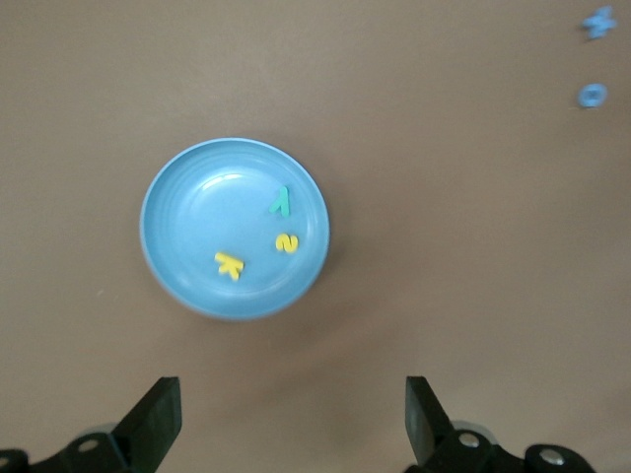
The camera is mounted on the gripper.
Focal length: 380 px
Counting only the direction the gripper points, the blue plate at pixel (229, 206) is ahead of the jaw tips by 26.4 cm.
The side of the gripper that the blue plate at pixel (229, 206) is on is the left.
